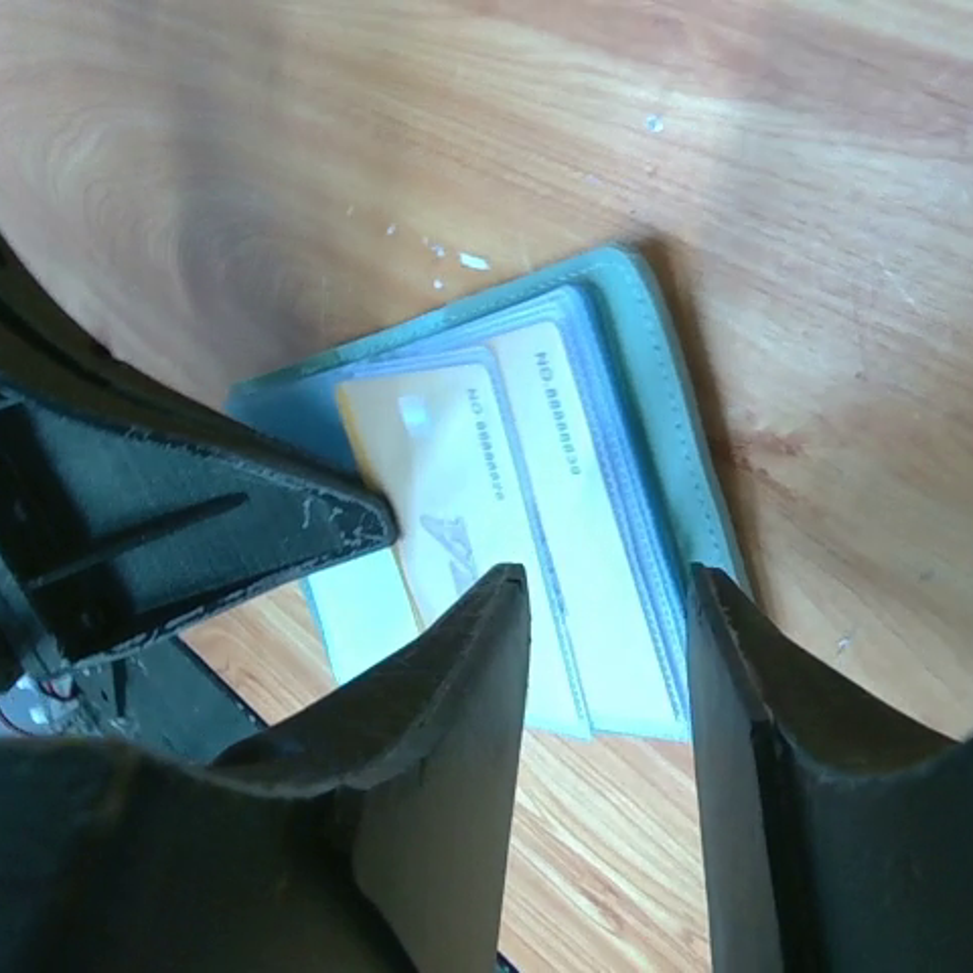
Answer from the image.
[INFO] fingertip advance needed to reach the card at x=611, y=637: 0.9 cm.
